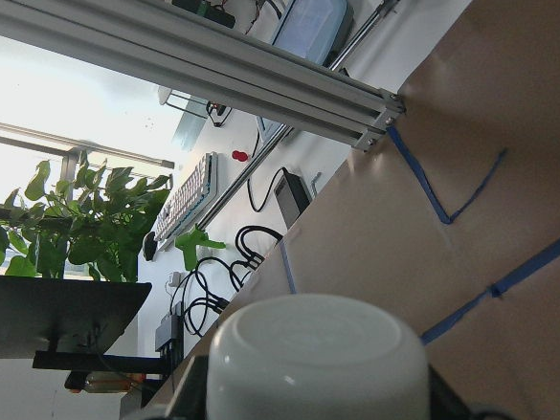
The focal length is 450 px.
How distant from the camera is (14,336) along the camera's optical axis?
1026 millimetres

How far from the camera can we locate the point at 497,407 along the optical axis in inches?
13.31

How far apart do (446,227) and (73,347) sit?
3.436ft

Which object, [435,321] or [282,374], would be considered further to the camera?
[435,321]

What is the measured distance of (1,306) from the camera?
2.988 ft

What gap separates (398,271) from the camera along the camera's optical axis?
450 mm

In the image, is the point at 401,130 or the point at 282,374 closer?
the point at 282,374

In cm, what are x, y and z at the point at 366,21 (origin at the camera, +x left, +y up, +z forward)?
(-12.4, 27.2, 64.6)

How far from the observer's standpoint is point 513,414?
32.6 centimetres

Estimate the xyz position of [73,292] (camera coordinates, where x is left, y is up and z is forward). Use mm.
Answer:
(432, -172, 924)

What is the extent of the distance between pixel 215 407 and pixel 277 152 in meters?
0.79

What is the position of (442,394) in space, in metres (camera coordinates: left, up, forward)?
(-0.045, -0.051, 0.123)

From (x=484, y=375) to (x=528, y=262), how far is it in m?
0.10

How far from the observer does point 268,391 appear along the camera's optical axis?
3.86 inches

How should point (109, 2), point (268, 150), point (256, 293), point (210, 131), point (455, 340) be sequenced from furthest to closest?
point (210, 131)
point (268, 150)
point (256, 293)
point (455, 340)
point (109, 2)

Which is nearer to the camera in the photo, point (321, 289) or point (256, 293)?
point (321, 289)

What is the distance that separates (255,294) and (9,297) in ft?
1.79

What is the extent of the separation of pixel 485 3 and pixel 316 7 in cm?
41.9

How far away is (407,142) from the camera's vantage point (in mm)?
467

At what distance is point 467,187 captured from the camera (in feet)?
1.30

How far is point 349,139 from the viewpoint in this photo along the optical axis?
1.611 ft

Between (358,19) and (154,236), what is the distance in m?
0.98

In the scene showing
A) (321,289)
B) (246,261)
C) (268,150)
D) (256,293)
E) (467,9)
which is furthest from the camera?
(246,261)
